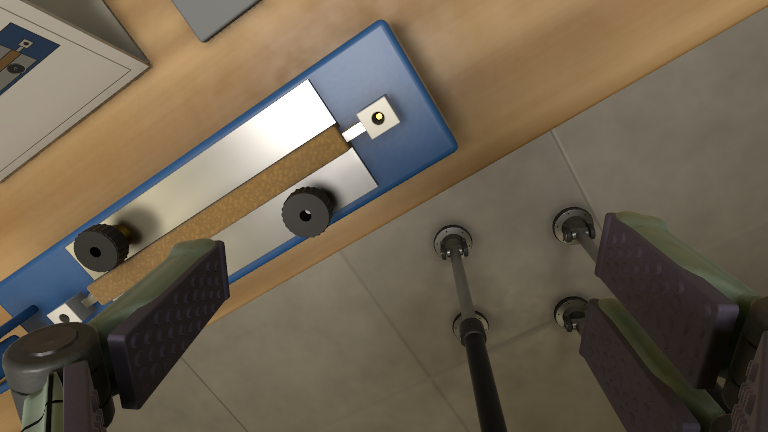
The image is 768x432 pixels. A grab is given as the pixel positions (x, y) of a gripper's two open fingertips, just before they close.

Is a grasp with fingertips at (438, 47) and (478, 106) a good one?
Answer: No

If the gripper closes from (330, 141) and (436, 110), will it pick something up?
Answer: Yes

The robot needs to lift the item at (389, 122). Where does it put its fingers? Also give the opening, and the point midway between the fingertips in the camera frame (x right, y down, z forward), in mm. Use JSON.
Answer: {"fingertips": [[349, 134], [410, 94]], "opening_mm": 41, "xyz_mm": [-3, -56, 261]}

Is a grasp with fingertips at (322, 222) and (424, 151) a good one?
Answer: No

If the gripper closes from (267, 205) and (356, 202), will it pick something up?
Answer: Yes

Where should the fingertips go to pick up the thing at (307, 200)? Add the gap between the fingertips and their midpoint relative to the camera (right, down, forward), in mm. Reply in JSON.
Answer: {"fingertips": [[275, 182], [349, 224]], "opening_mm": 50, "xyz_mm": [-42, -7, 277]}

